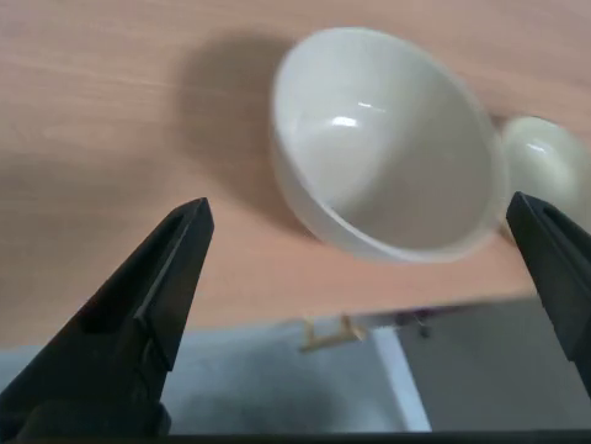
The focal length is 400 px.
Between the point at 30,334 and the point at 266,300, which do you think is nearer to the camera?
the point at 30,334

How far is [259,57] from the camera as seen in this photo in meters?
0.275

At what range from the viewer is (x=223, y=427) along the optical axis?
896 mm

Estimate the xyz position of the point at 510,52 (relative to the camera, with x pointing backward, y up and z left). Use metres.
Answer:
(-0.410, 0.182, -0.231)

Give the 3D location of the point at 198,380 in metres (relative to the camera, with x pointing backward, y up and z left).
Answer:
(-0.914, -0.355, 0.215)

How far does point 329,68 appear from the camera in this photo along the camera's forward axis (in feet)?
0.726

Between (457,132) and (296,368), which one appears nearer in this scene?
(457,132)

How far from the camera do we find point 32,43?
222 mm

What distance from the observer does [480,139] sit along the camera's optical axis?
229 mm

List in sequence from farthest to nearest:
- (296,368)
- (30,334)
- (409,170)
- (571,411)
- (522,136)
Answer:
(296,368)
(571,411)
(522,136)
(409,170)
(30,334)

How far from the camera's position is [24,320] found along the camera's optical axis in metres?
0.171

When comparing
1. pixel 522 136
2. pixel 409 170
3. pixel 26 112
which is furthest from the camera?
pixel 522 136

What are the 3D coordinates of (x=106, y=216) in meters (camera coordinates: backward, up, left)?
(-0.199, 0.003, 0.089)

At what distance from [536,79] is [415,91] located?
10.18 inches

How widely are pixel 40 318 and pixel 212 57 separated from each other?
0.581ft

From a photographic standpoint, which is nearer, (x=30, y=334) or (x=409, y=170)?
(x=30, y=334)

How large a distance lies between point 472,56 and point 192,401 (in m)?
0.860

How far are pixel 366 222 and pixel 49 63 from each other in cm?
19.2

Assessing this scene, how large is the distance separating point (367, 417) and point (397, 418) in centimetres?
9.3

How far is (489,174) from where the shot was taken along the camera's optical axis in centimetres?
21.9

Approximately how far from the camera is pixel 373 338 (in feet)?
3.569

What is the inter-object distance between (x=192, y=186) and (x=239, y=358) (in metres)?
0.814

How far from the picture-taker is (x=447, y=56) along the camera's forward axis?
1.181 feet
